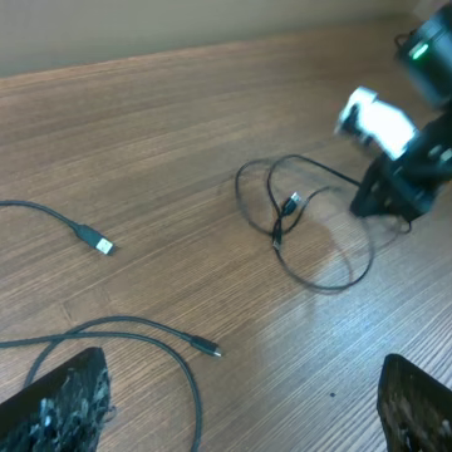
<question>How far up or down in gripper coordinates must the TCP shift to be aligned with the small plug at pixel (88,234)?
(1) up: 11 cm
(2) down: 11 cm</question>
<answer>2</answer>
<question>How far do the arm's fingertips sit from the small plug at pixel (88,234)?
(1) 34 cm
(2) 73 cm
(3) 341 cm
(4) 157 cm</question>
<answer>1</answer>
